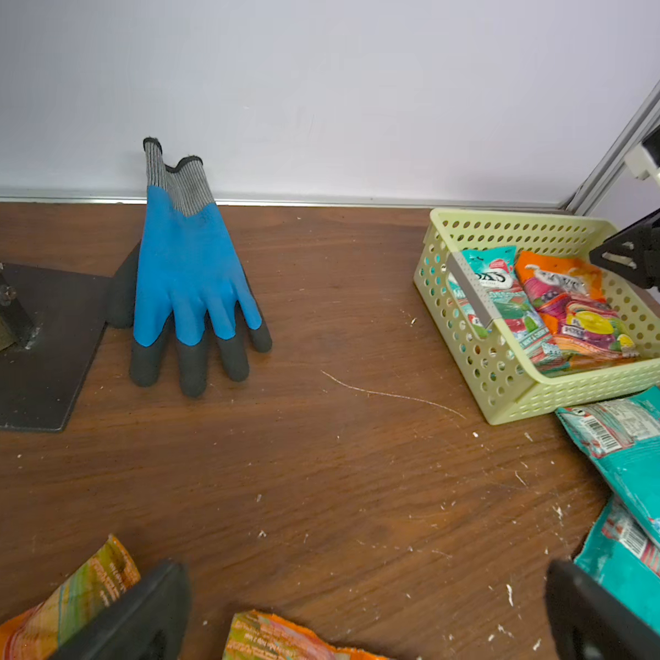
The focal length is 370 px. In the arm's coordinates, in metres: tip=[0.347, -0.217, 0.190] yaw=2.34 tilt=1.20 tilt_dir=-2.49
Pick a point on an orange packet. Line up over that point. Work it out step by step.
Orange packet: pixel (284, 637)
Spot straight below the gripper: (288, 642)
Gap right in the image ≈ -0.002 m
Gap up in the image ≈ 0.002 m
Image right, in the arm's axes = (cos(yaw), sin(yaw)) = (cos(2.34), sin(2.34)) = (-0.696, 0.718)
Image up, in the arm's axes = (-sin(yaw), cos(yaw)) = (-0.718, -0.696)
Move = gap right × image right + gap up × image up = -0.002 × (-0.696, 0.718) + 0.002 × (-0.718, -0.696) = (0.000, -0.003) m
Goal = tip + move = (0.347, -0.217) + (0.000, -0.003) = (0.347, -0.220) m
Distance to move = √(0.000² + (-0.003)²) = 0.003 m
Lined up already (within 0.02 m)? 0.003 < 0.02, so yes
